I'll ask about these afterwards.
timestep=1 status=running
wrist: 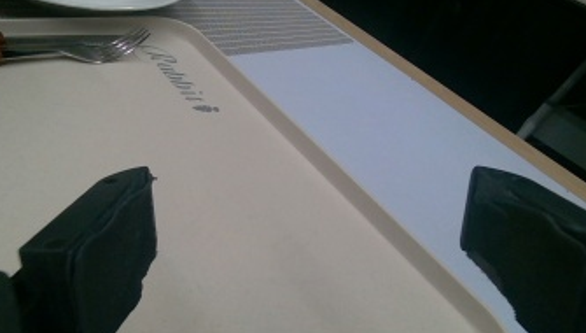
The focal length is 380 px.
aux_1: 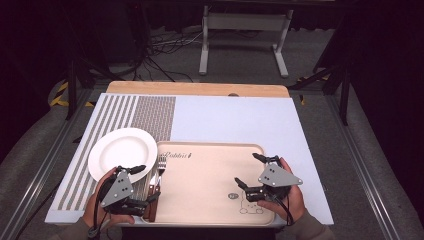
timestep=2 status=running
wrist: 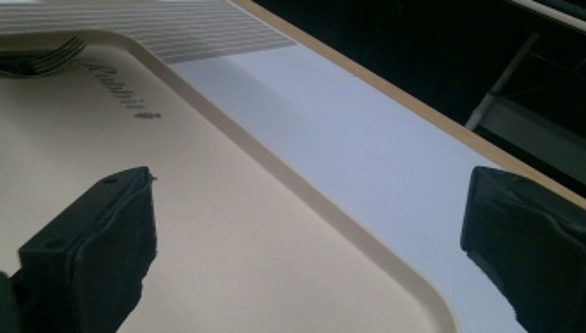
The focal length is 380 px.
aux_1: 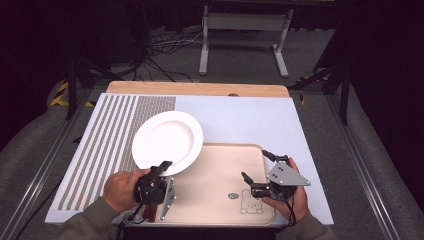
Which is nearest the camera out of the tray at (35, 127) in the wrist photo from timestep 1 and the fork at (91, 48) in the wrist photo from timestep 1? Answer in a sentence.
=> It's the tray.
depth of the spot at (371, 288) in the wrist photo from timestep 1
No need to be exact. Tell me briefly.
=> Maybe 0.22 m.
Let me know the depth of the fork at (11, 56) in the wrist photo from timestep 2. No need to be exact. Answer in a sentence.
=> The camera is 0.28 m from the fork at (11, 56) in the wrist photo from timestep 2.
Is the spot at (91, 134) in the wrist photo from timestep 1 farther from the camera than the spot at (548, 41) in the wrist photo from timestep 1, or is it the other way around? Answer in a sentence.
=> The spot at (548, 41) in the wrist photo from timestep 1 sits farther back.
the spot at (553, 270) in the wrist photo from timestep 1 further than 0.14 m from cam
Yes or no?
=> No.
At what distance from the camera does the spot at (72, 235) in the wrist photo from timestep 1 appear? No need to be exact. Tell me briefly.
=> Looks like 0.06 m.
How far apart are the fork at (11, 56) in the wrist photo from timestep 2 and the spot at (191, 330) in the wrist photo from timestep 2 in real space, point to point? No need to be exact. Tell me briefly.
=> ~0.26 m
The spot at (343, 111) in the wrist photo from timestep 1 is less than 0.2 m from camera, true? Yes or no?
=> No.
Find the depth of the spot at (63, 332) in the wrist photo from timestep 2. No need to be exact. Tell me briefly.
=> Close to 0.06 m.
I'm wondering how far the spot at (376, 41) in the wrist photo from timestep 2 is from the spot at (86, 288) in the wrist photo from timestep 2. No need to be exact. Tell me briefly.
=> roughly 1.63 m
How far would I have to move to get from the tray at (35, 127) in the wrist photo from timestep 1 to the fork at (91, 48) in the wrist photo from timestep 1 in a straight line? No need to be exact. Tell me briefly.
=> Somewhere around 0.10 m.
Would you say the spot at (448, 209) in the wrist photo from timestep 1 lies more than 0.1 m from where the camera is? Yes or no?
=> Yes.
